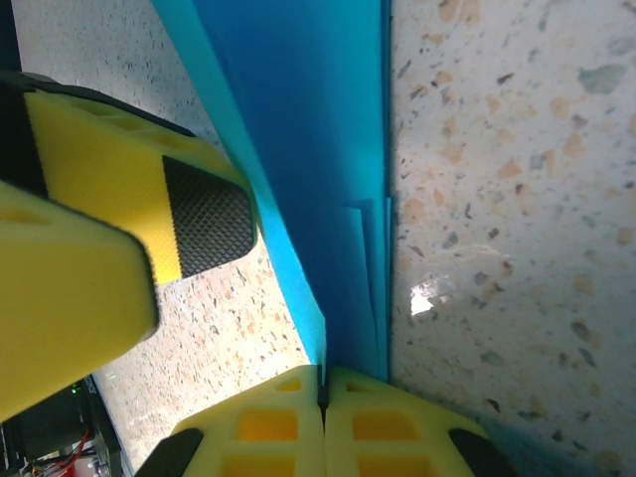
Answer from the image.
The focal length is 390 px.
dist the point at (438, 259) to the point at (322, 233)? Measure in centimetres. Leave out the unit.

2.5

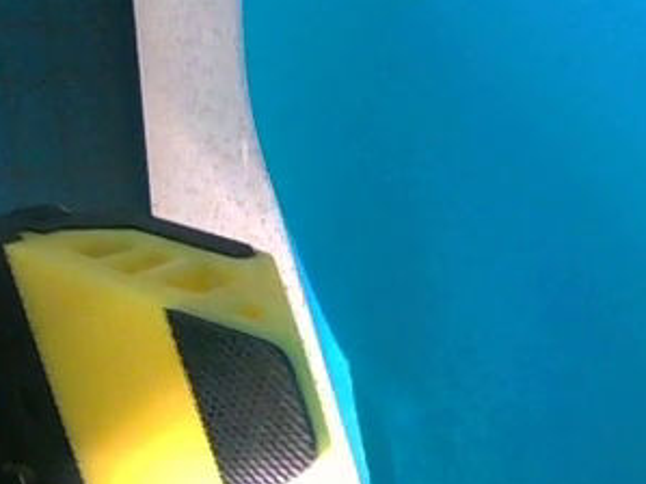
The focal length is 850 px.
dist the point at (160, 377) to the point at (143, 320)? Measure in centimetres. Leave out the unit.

0.8

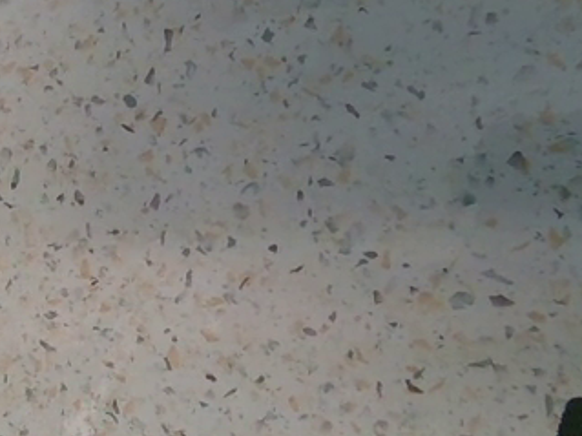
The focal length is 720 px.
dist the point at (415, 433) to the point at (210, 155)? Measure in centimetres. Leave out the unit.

6.5

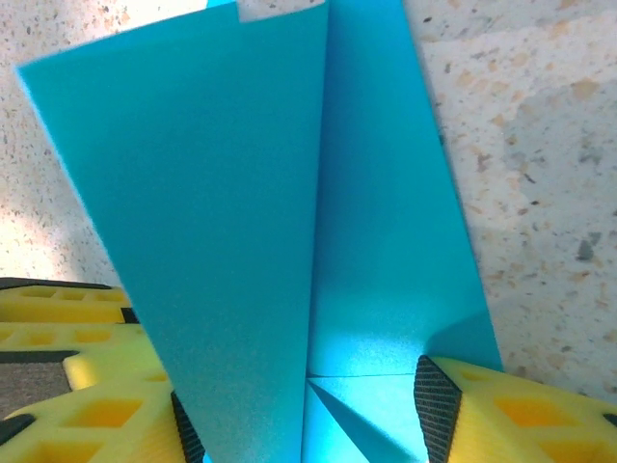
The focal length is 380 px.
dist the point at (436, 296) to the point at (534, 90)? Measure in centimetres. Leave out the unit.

4.6

